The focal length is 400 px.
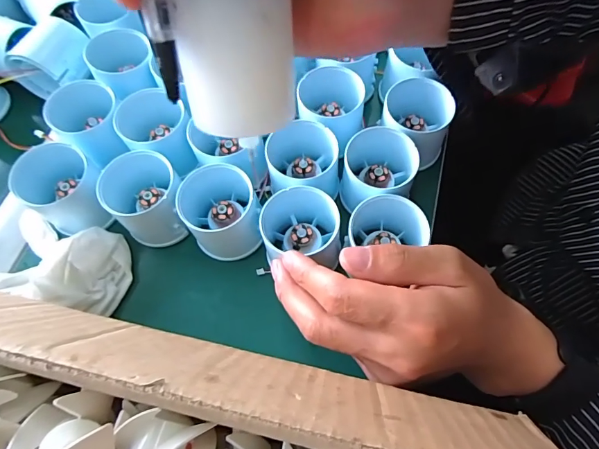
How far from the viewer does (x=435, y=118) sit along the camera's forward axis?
32.1 cm

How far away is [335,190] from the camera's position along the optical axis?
320 mm

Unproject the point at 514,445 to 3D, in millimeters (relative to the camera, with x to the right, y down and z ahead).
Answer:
(89, 92, 162)

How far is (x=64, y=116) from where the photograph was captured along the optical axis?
317 millimetres

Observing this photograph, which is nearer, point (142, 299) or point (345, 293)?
point (345, 293)

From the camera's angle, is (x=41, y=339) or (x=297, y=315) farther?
(x=297, y=315)

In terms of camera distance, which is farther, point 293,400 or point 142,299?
point 142,299

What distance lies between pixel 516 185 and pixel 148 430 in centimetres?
51.1

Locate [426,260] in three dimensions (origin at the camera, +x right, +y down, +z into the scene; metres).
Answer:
(0.070, 0.020, 0.216)

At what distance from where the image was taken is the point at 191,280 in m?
0.298

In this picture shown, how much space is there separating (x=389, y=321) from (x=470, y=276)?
55mm

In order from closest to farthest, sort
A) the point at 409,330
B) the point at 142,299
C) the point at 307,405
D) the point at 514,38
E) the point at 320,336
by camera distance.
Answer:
1. the point at 307,405
2. the point at 409,330
3. the point at 320,336
4. the point at 514,38
5. the point at 142,299

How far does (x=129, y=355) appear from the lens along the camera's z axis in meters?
0.173

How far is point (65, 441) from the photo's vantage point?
161 mm

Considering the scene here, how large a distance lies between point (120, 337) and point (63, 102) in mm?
210

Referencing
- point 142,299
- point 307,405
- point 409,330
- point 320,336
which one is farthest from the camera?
point 142,299

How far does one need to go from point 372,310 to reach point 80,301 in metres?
0.198

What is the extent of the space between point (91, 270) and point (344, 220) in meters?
0.188

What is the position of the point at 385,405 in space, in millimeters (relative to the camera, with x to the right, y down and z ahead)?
(39, 81, 177)

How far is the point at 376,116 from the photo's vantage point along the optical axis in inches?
14.52

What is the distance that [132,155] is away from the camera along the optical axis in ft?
0.941

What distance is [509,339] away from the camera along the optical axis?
9.24 inches

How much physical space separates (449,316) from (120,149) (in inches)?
10.40
